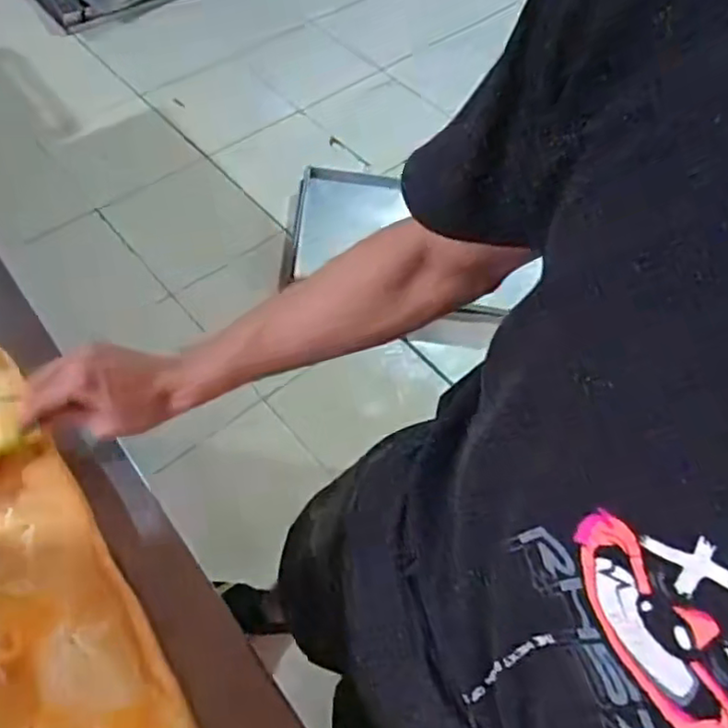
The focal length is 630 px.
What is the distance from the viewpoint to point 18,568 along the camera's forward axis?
0.462 m

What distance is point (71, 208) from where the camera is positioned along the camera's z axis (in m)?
1.920

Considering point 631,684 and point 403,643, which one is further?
point 403,643

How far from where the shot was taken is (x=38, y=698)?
0.431 meters

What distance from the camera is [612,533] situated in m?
0.241

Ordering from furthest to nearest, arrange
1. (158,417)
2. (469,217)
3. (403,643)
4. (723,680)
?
(158,417), (403,643), (469,217), (723,680)

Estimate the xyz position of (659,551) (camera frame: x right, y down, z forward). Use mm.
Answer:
(91, 59, 225)

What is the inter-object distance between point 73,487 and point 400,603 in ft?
0.901

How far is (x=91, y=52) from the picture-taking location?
2332 mm

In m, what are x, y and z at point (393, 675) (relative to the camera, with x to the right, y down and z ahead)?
(0.015, 0.215, 0.463)

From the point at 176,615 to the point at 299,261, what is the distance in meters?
1.439

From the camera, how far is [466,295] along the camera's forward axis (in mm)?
470

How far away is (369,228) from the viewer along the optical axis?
6.276 ft

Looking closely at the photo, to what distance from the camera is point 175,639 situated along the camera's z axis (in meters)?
0.479

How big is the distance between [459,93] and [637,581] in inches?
106.22

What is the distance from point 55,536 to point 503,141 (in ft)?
1.410

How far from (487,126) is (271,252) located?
61.57 inches

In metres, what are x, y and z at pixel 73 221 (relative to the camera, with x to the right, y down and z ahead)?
(-0.883, -0.433, 1.750)

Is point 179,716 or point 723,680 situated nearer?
point 723,680

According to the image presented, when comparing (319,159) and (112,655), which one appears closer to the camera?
(112,655)

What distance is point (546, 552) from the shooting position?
0.279 m

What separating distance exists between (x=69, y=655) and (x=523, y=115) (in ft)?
1.522

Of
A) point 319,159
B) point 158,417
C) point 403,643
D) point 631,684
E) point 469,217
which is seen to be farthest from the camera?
point 319,159
